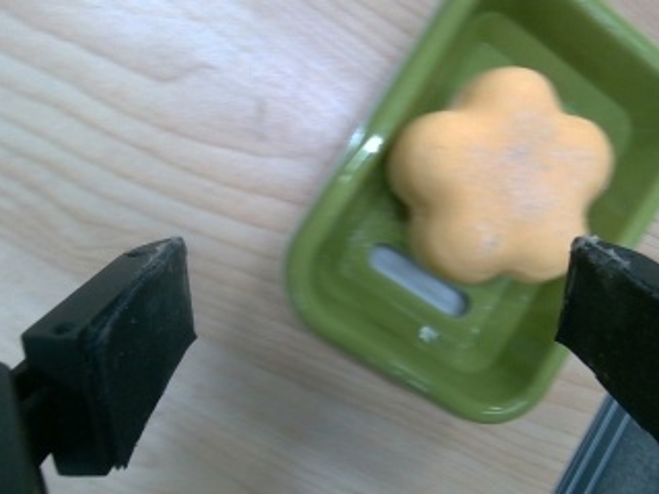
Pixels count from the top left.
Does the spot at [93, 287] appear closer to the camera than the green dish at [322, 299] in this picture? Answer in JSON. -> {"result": true}
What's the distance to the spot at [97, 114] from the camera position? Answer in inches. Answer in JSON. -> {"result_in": 6.0}
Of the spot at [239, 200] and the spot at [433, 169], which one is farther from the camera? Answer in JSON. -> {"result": "spot at [239, 200]"}
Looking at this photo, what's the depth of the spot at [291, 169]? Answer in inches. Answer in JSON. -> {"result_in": 6.3}
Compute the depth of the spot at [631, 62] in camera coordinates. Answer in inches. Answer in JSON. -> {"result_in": 5.4}
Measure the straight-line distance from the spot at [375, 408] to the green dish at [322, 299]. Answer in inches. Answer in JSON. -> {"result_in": 2.4}
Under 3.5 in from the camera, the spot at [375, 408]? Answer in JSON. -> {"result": false}
